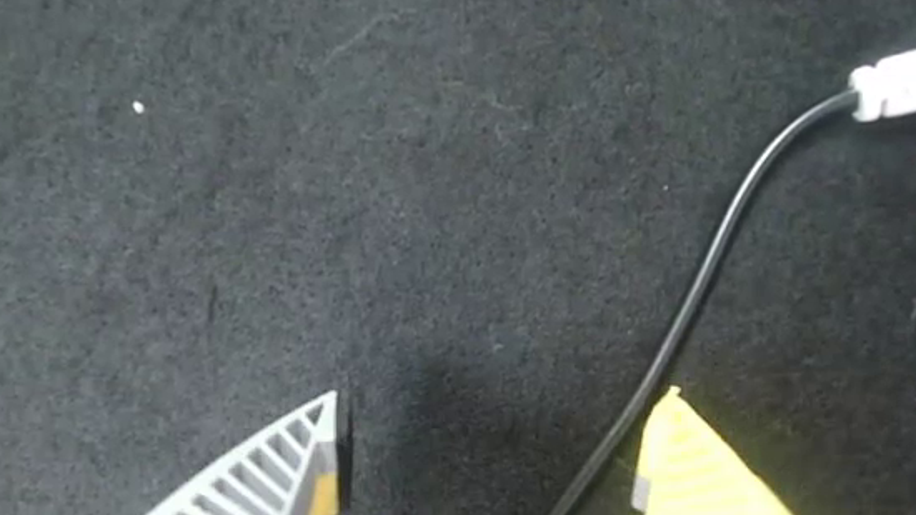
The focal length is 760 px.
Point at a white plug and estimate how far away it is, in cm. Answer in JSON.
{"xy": [891, 84], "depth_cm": 12.6}
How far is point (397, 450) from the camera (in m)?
0.142
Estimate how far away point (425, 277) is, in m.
0.141
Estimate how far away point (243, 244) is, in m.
0.145
